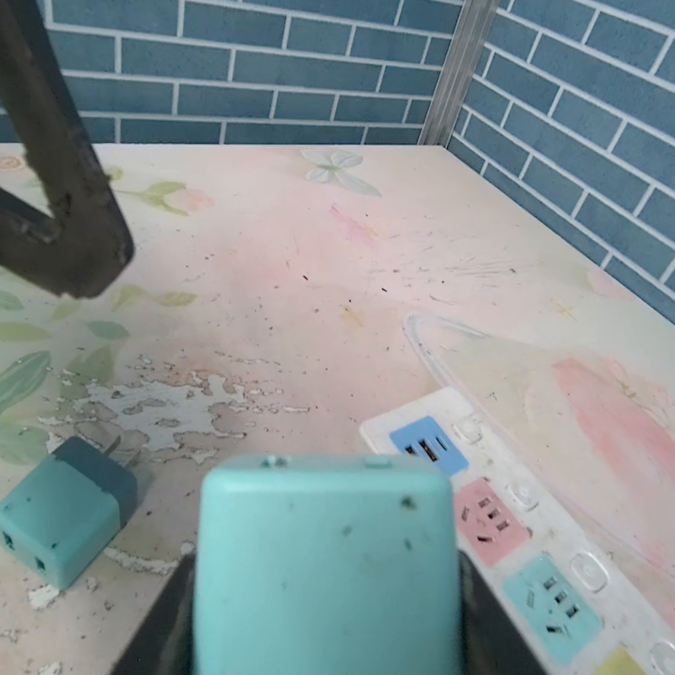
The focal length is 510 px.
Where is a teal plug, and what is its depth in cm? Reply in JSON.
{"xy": [64, 513], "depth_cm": 21.9}
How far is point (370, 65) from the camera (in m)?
0.68
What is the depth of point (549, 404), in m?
0.40
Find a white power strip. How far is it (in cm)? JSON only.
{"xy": [575, 649], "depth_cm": 22.5}
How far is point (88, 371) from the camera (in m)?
0.31
